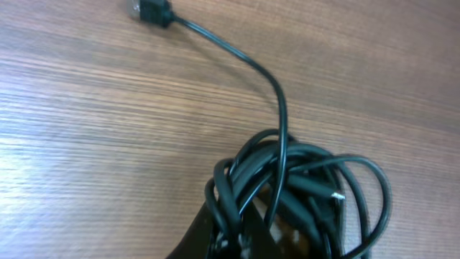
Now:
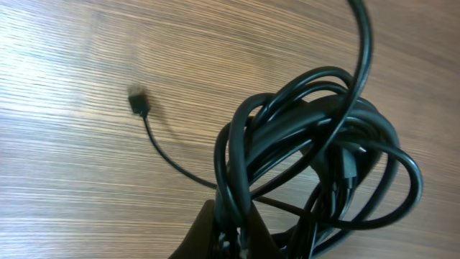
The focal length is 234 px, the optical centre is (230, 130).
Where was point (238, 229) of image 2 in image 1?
on the gripper
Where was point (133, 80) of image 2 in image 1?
out of view
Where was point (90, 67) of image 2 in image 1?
out of view
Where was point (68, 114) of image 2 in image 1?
out of view
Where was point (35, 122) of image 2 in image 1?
out of view
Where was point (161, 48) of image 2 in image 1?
out of view
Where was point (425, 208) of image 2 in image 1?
out of view
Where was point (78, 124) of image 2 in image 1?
out of view
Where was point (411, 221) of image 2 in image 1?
out of view
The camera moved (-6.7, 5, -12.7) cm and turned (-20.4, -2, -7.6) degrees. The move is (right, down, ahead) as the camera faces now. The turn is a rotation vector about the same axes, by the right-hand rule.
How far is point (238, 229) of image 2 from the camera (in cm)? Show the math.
In image 1: it moves with the camera, so can't triangulate
Estimated depth ≈ 8.3 cm
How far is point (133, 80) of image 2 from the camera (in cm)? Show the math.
In image 1: out of view, so can't triangulate
Estimated depth ≈ 21.0 cm
